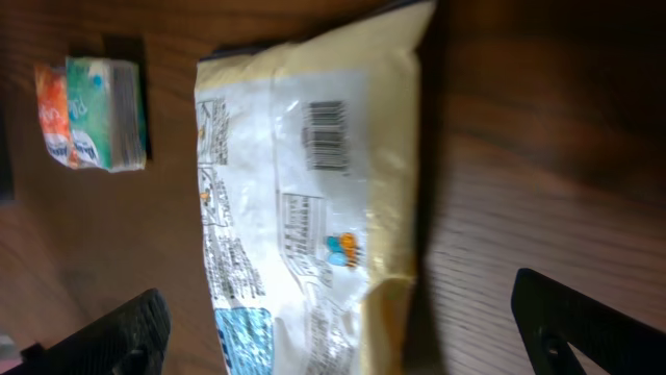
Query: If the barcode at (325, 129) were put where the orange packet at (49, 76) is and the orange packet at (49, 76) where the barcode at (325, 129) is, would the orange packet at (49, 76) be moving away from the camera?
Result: no
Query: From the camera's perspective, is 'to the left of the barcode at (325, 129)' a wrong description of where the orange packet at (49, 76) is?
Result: no
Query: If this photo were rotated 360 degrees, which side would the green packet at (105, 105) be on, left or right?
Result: left
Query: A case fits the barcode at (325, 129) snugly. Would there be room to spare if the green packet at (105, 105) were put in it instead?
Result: no
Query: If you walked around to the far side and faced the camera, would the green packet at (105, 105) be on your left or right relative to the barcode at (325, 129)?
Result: right
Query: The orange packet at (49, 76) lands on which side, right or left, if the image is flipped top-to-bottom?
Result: left
